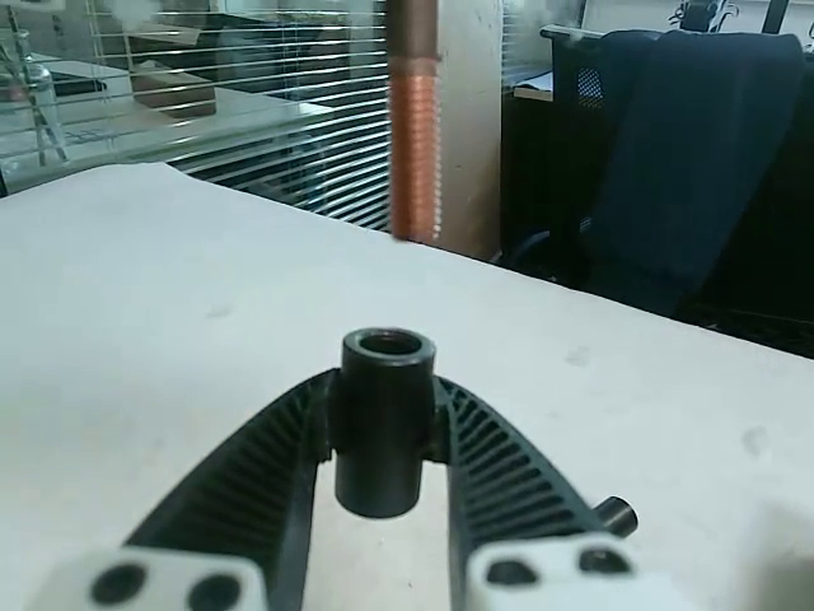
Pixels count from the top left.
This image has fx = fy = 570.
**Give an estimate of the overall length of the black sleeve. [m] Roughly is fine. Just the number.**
0.04

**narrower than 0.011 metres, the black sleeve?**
Nope.

